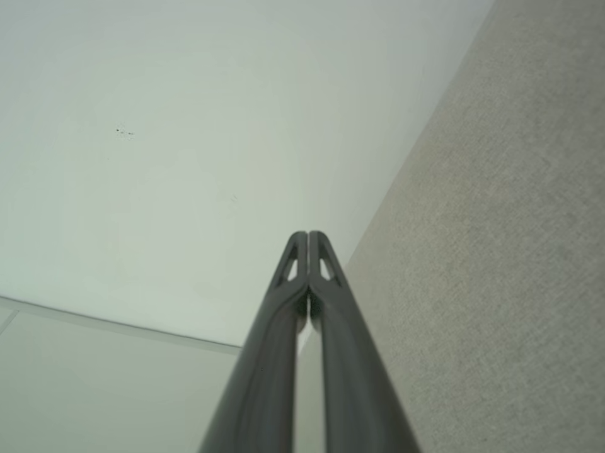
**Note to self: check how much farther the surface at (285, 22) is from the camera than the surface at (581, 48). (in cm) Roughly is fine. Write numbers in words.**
Thirty-two centimetres.

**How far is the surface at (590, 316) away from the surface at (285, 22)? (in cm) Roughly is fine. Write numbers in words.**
Fifty-four centimetres.

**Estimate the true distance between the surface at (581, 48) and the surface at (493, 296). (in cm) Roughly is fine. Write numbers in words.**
Sixteen centimetres.

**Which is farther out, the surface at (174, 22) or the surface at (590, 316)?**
The surface at (174, 22).

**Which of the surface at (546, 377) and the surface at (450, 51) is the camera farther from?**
The surface at (450, 51).

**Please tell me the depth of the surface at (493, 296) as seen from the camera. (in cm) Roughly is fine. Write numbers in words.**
Twenty centimetres.

